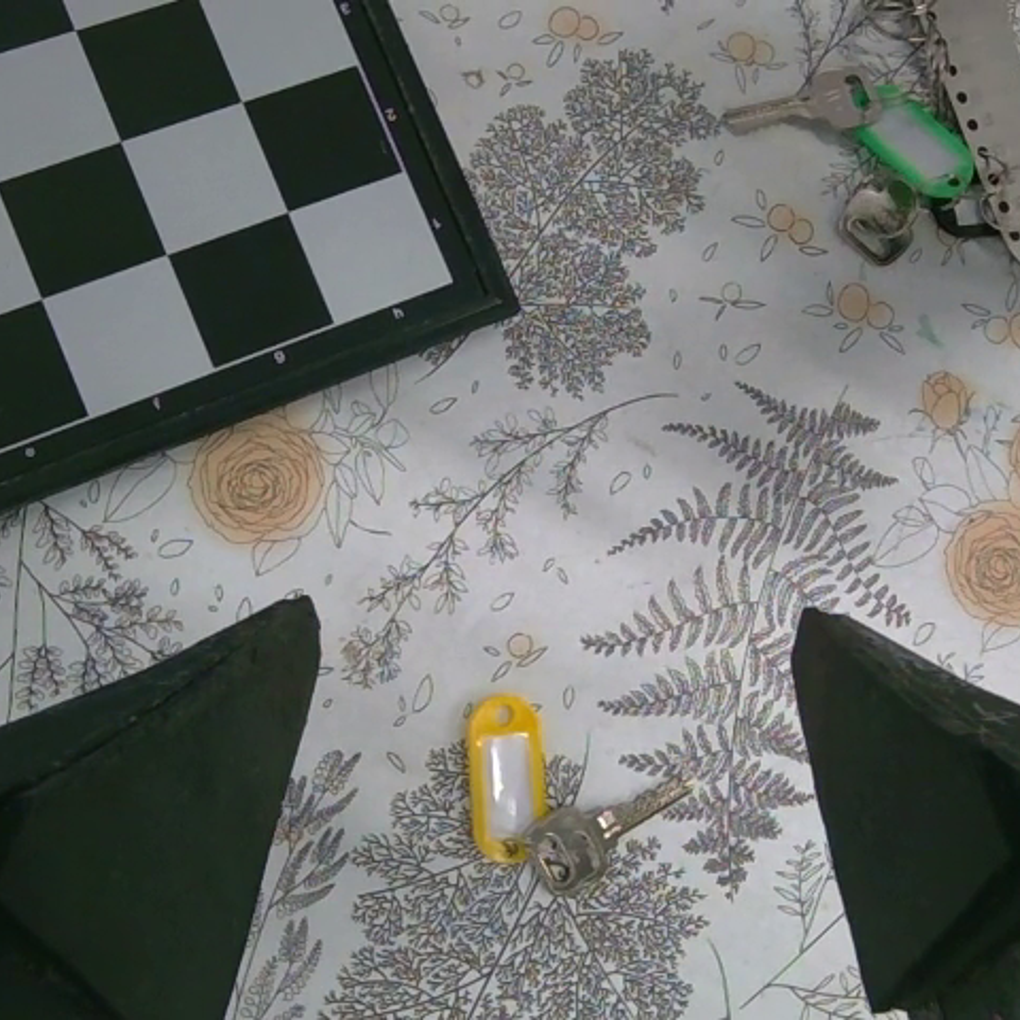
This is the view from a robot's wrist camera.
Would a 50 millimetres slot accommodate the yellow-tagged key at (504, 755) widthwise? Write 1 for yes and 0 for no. 1
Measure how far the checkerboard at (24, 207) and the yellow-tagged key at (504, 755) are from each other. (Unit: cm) 20.5 centimetres
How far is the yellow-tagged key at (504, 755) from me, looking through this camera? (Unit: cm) 26.7 centimetres
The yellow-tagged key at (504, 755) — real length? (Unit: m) 0.048 metres
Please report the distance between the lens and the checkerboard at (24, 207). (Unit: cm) 25.1 centimetres
